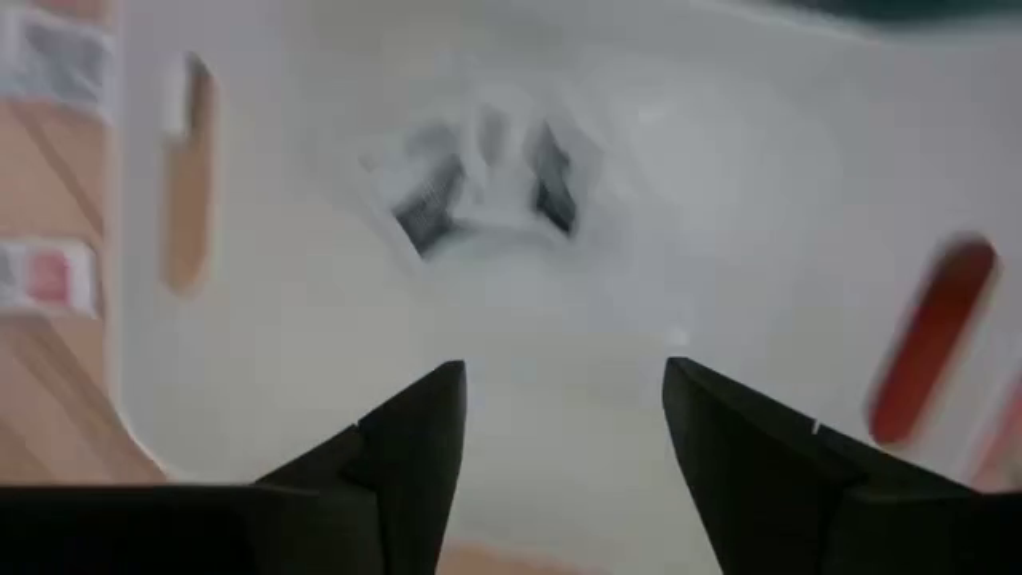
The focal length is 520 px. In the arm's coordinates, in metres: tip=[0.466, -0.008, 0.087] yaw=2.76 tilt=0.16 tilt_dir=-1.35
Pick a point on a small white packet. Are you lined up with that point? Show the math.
Small white packet: pixel (478, 181)
Spot straight below the gripper: (562, 289)
Offset right in the picture: about -0.028 m
Offset up in the picture: about 0.038 m
Picture right, in the arm's axes = (cos(yaw), sin(yaw)) = (cos(2.76), sin(2.76)) = (-0.928, 0.372)
Picture up, in the arm's axes = (-sin(yaw), cos(yaw)) = (-0.372, -0.928)
Move = offset right * picture right + offset up * picture up = -0.028 * (-0.928, 0.372) + 0.038 * (-0.372, -0.928) = (0.012, -0.046) m
Goal = tip + move = (0.466, -0.008) + (0.012, -0.046) = (0.478, -0.054) m
Length of the move = sqrt(0.012^2 + (-0.046)^2) = 0.048 m
Lined up (within 0.02 m)? 0.048 >= 0.02, so no
